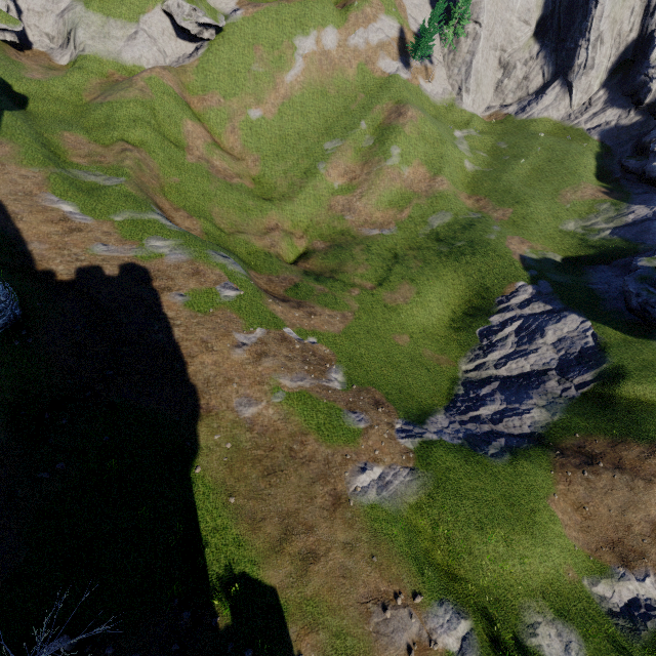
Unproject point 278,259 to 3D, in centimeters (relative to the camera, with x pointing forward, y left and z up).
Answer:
(3688, 559, 766)

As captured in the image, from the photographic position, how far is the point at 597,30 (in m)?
51.3

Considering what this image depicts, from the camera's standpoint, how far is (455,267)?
127ft

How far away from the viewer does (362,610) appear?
1371cm

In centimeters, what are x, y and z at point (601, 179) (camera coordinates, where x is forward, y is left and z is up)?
(4966, -4135, 2242)

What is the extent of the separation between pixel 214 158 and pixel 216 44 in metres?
17.4

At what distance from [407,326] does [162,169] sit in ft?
101

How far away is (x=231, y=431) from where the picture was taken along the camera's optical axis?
17.9 m

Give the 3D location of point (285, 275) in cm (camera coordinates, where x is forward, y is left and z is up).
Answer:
(3466, 449, 558)

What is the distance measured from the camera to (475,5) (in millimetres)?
53562

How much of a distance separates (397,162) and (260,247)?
2474cm

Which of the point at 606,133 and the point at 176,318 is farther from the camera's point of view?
the point at 606,133

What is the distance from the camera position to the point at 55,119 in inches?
1331

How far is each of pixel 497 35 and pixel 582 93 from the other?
1747 cm

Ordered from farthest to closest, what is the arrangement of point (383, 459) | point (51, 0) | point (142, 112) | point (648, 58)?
point (648, 58), point (51, 0), point (142, 112), point (383, 459)

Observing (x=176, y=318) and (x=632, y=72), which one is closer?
(x=176, y=318)

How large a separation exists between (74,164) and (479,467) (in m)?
41.3

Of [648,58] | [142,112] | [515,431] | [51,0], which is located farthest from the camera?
[648,58]

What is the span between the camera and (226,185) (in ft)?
131

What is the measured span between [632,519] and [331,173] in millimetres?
45581

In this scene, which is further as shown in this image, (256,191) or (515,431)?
(256,191)

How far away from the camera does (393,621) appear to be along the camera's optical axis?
13.7m

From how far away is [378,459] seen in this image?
19594 mm
